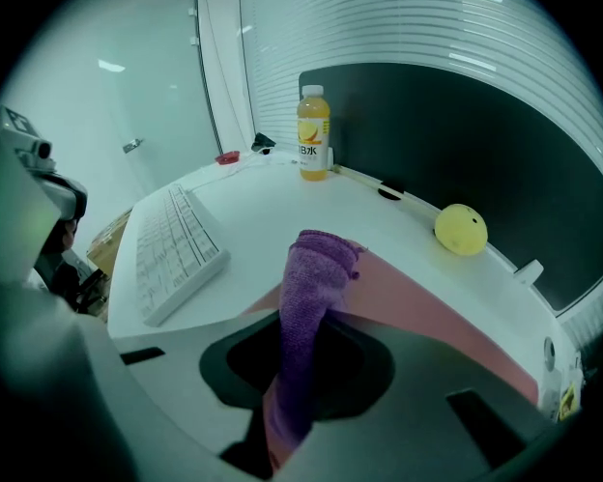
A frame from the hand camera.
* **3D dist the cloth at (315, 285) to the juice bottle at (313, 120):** 0.288m
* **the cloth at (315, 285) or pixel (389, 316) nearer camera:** the cloth at (315, 285)
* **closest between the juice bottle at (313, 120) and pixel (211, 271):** pixel (211, 271)
